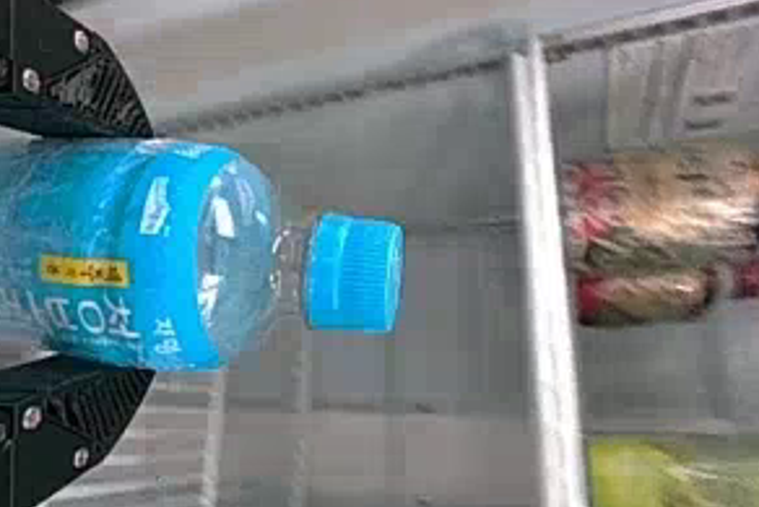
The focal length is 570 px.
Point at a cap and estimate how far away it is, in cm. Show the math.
Location: (357, 243)
Edge pixels: (351, 328), (358, 216)
Size in pixels = √((358 - 351)² + (328 - 216)²) = 112 px
Physical size ≈ 3.1 cm
Distance = focal length × physical size / size in pixels = 570 × 3.1 / 112 = 15.8 cm
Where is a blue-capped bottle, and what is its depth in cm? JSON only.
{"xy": [115, 253], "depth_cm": 13.8}
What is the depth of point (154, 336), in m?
0.14
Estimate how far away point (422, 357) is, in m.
0.60
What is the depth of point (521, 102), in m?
0.27
